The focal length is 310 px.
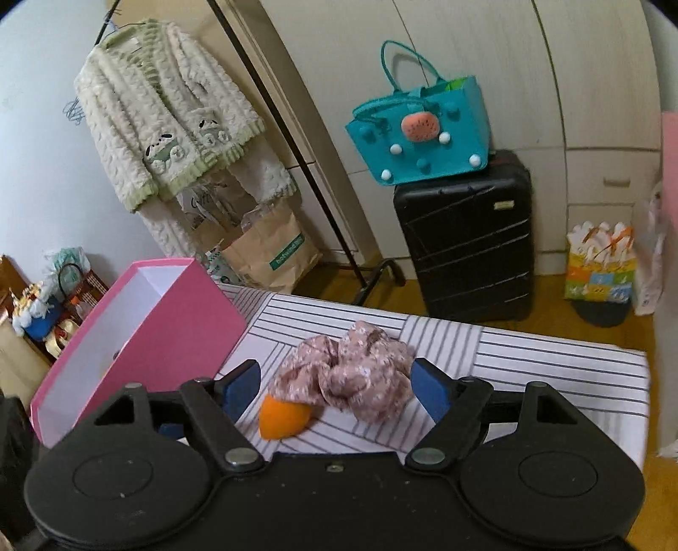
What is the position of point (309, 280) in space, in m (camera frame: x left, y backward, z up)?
(0.112, -1.515, 0.066)

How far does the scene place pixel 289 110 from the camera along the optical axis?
3.289 ft

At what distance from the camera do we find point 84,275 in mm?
1069

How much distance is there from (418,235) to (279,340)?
0.571m

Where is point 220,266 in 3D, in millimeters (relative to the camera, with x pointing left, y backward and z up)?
(479, -1289, 119)

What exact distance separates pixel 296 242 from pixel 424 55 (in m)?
0.827

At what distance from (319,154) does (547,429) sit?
4.015 ft

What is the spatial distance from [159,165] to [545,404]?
104.5 cm

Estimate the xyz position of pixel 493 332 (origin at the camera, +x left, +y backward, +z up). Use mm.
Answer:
(-132, -237, -31)

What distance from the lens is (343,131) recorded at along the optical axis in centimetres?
88.1

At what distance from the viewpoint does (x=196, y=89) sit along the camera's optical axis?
0.840 meters

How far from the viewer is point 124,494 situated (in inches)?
1.49

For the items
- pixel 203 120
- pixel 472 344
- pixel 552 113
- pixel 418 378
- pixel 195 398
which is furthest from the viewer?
pixel 203 120

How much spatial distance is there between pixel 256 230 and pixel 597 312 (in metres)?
1.234

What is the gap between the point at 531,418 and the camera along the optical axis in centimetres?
6.3

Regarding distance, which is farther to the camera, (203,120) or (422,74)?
(203,120)

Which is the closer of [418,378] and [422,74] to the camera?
[418,378]

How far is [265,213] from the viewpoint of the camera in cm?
114.8

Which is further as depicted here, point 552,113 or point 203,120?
point 203,120

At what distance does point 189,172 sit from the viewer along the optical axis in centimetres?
86.6

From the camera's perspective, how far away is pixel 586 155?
60.6cm

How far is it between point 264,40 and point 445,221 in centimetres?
90.2

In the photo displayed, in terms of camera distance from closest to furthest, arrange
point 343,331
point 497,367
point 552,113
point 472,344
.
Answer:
point 497,367 → point 472,344 → point 343,331 → point 552,113
